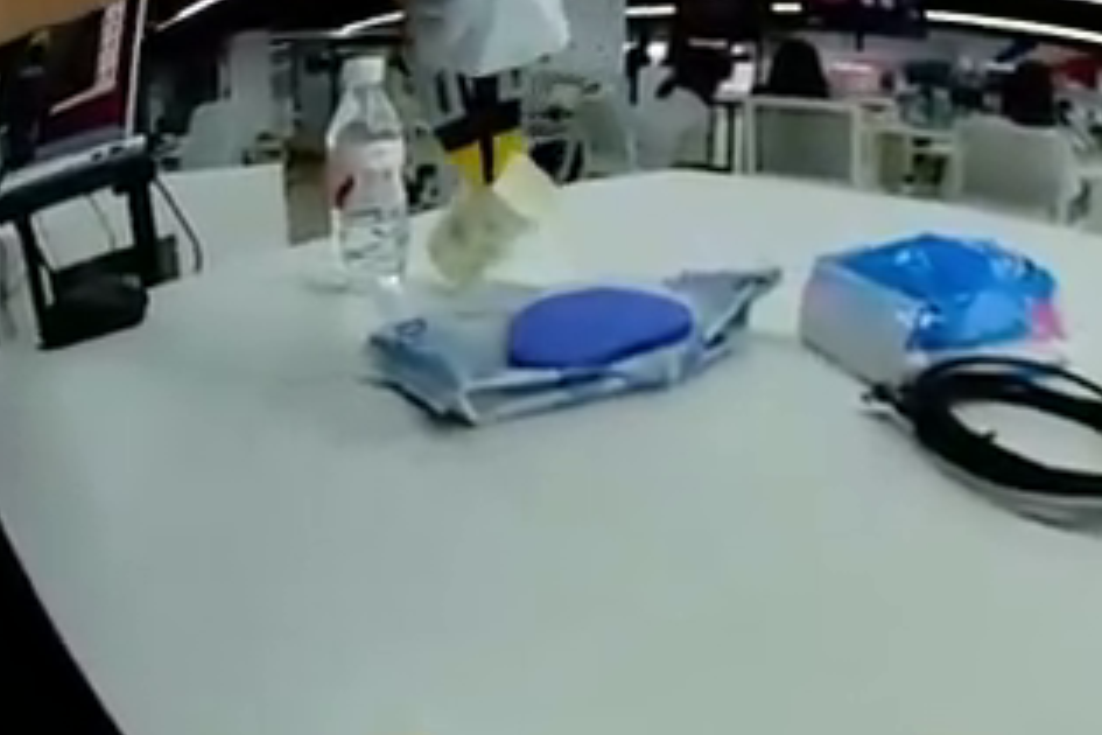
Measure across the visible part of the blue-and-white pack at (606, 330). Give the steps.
True size ≈ 20.8 cm
Edge pixels: (380, 375), (758, 300)
Size in the image = √((758 − 380)² + (375 − 300)²) = 385 px
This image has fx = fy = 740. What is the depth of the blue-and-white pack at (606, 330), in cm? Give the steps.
Distance from the camera = focal length × true size / size in the image = 740 × 20.8 / 385 = 40.0 cm
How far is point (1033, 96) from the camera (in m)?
2.466
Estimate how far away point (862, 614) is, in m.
0.213
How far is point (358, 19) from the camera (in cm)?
526.8
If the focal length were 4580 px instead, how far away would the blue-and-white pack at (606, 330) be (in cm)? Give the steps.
Distance from the camera = focal length × true size / size in the image = 4580 × 20.8 / 385 = 247.4 cm
